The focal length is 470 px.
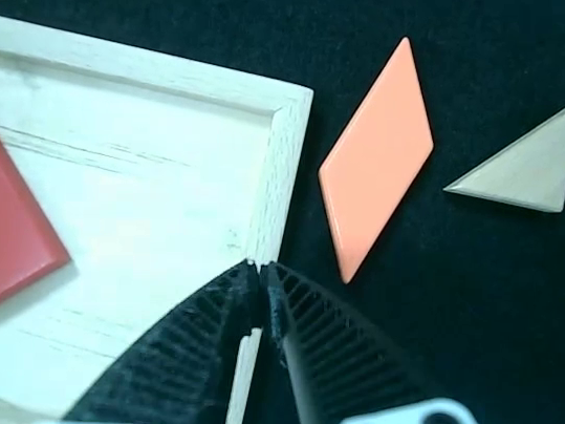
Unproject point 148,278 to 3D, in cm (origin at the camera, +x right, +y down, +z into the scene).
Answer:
(-4.0, 2.0, 14.6)

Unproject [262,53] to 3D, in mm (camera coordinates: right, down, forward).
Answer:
(-6, -49, 149)

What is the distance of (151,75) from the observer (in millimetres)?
147

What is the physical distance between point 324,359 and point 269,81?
0.283ft

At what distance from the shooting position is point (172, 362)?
0.314ft

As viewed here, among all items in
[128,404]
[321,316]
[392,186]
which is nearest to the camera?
[128,404]

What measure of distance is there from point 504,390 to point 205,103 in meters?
0.129

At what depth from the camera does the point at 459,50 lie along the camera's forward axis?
0.148 metres

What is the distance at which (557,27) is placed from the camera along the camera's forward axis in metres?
0.148

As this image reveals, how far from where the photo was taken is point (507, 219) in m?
0.146

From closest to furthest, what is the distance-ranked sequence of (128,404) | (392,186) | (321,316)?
1. (128,404)
2. (321,316)
3. (392,186)

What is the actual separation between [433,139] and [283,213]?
53 mm

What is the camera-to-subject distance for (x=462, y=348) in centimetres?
14.5

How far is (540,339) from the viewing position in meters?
0.145

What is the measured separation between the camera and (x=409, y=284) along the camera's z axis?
0.146m

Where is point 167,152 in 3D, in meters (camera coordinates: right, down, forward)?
(-0.035, -0.018, 0.148)

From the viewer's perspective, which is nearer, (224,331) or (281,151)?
(224,331)

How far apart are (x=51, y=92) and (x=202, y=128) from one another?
4.7cm

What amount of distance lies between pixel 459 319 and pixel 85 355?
0.114m

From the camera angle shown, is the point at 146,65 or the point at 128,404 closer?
the point at 128,404

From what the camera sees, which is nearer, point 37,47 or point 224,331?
point 224,331

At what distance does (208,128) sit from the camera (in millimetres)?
147

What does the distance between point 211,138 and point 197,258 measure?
0.037m
